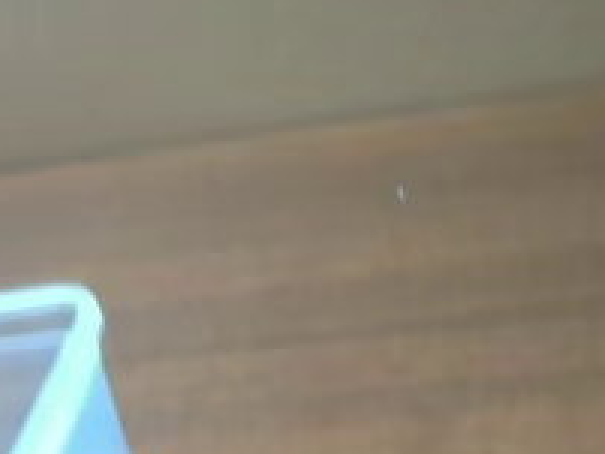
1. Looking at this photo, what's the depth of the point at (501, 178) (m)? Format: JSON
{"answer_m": 0.531}
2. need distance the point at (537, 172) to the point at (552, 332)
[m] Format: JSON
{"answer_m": 0.139}
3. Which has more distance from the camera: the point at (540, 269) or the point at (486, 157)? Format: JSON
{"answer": "point at (486, 157)"}
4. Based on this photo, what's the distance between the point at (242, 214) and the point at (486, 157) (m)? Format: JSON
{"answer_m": 0.142}
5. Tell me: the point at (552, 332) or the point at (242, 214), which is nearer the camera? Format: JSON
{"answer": "point at (552, 332)"}
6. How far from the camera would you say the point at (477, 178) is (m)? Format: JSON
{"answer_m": 0.538}
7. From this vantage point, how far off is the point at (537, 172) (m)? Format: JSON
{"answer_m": 0.525}
